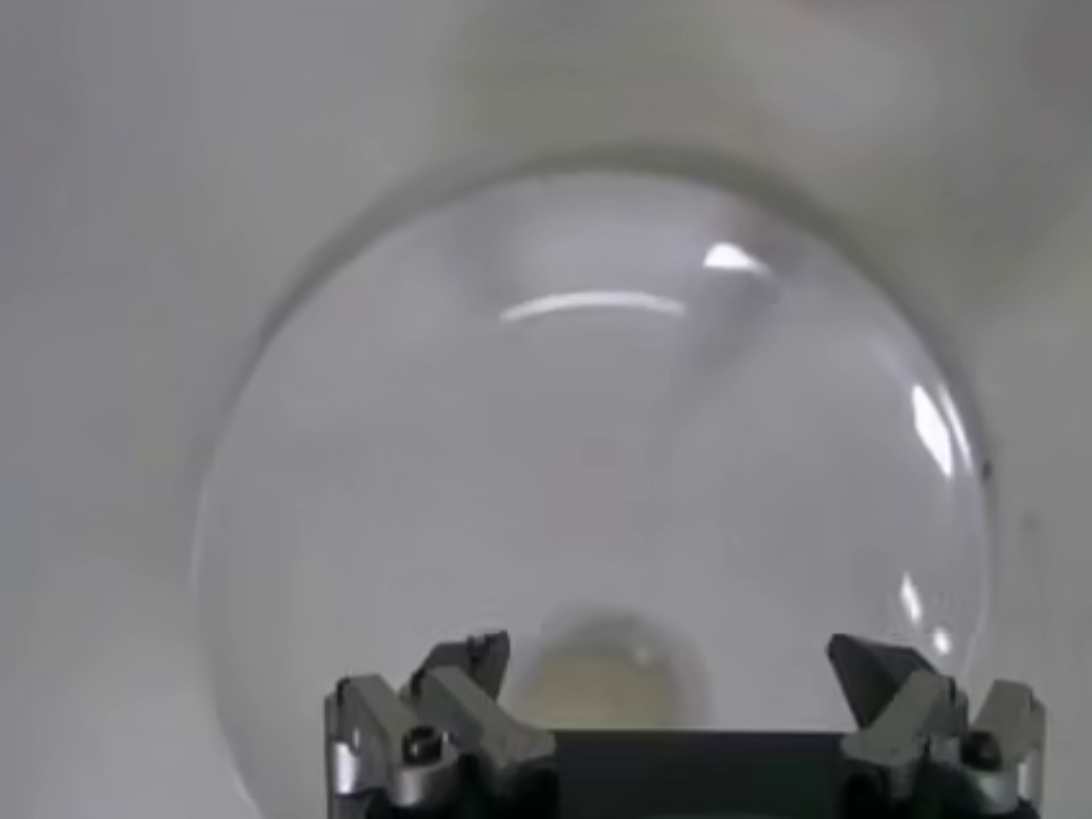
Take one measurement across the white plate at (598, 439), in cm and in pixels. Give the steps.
True span ≈ 31.8 cm
Edge pixels: (198, 596), (938, 375)
Apparent span = √((938 - 198)² + (596 - 375)²) = 772 px
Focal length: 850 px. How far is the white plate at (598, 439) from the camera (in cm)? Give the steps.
Distance from the camera = focal length · true span / apparent span = 850 · 31.8 / 772 = 35.0 cm
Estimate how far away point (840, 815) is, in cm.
14.5
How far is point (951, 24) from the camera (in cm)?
36.4
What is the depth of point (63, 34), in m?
0.315
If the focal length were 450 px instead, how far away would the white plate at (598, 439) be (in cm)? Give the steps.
Distance from the camera = focal length · true span / apparent span = 450 · 31.8 / 772 = 18.5 cm
